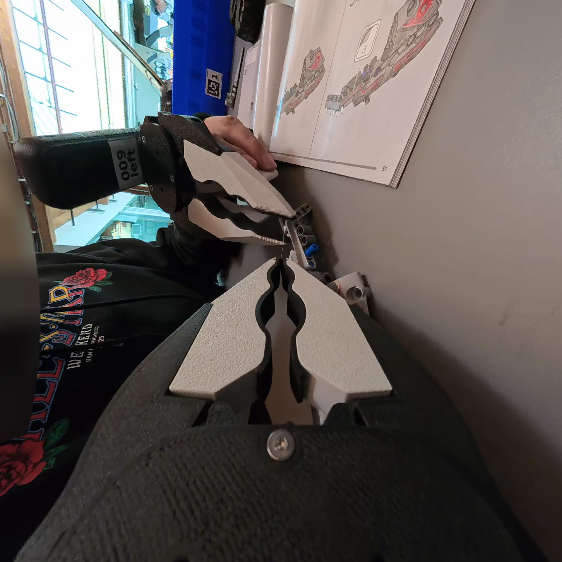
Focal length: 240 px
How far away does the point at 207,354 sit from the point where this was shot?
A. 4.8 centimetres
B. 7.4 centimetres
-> B
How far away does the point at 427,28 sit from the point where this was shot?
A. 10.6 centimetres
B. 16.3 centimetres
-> A
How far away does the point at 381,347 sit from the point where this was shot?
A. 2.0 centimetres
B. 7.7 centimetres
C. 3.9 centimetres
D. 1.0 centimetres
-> B
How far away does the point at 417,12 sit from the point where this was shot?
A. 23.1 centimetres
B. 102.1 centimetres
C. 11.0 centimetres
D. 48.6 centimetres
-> C
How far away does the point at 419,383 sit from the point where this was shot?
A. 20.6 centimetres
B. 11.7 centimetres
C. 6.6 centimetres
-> C
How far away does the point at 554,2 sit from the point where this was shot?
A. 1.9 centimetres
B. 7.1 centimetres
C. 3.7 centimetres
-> B
